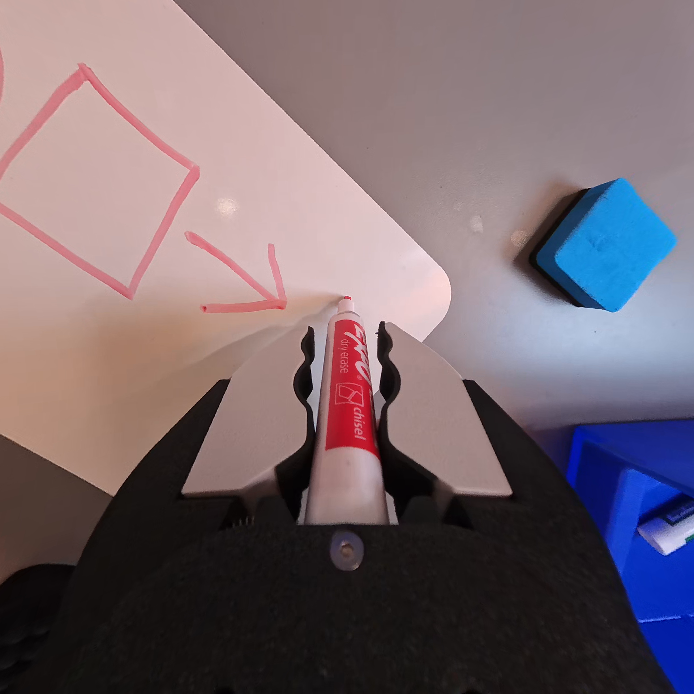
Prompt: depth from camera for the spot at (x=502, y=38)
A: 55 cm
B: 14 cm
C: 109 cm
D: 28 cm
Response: B: 14 cm

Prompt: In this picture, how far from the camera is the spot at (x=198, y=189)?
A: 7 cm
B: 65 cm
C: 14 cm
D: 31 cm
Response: C: 14 cm

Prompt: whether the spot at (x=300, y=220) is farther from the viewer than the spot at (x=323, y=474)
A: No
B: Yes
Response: B: Yes

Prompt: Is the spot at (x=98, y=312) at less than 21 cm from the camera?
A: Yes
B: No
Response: A: Yes

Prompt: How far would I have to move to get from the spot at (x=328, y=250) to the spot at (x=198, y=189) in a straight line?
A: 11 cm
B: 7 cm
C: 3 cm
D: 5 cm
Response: B: 7 cm

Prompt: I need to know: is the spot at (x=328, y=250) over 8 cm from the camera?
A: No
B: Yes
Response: B: Yes

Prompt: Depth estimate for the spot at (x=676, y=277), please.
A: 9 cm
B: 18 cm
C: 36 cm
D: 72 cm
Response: B: 18 cm

